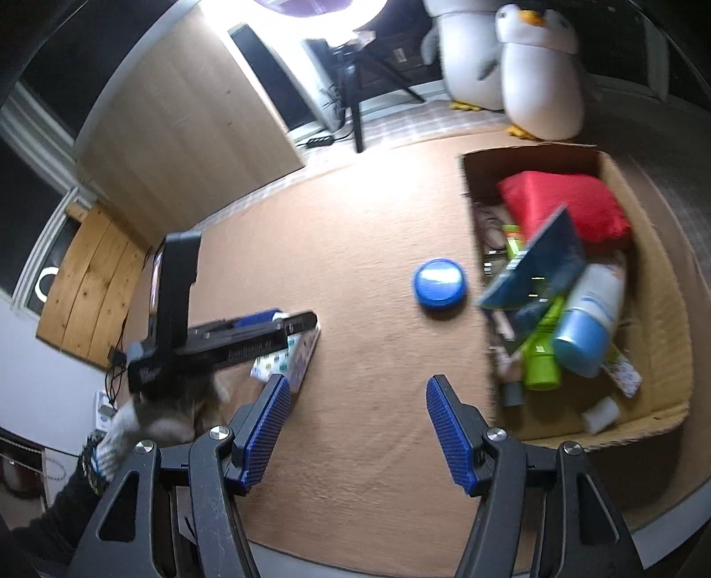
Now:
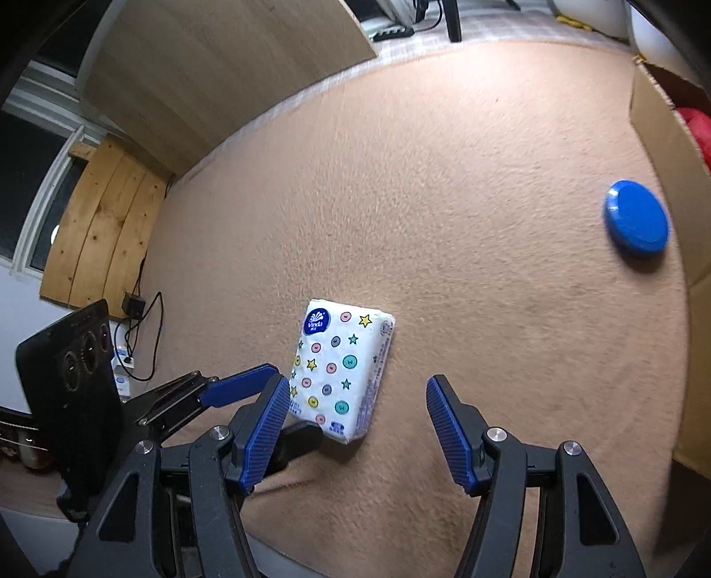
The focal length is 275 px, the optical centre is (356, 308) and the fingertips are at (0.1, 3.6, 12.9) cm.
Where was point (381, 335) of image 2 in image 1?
[294, 366]
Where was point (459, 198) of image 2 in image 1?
[327, 289]
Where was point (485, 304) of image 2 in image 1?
[334, 352]
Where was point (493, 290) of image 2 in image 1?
[339, 343]
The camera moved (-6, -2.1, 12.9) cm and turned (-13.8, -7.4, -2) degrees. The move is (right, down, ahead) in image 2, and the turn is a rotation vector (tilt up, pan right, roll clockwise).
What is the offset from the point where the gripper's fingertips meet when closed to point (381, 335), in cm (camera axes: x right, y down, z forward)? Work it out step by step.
Match in image 1: (294, 366)
Lens distortion: too large to triangulate
Depth by eye ≈ 15.0 cm
Right of the camera = (x - centre x) * depth / focal length = (381 - 356) * 15.0 / 275 = 1.4 cm
Down from the camera = (y - centre y) * depth / focal length = (335 - 308) * 15.0 / 275 = 1.5 cm
Offset = (right, down, depth) - fingertips = (1.4, 1.5, 15.0) - (0.1, 3.6, 12.9) = (1.3, -2.1, 2.1) cm
Between the fingers? no
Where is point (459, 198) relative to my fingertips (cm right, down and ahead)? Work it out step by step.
Match in image 1: (327, 289)
Lens distortion: too large to triangulate
Depth by eye ≈ 16.3 cm
Right of the camera ≈ 6.8 cm
Down from the camera ≈ -7.3 cm
Offset = (right, down, depth) - fingertips = (6.8, -7.3, 16.3) - (0.1, 3.6, 12.9) = (6.7, -10.9, 3.4) cm
Between the fingers? no
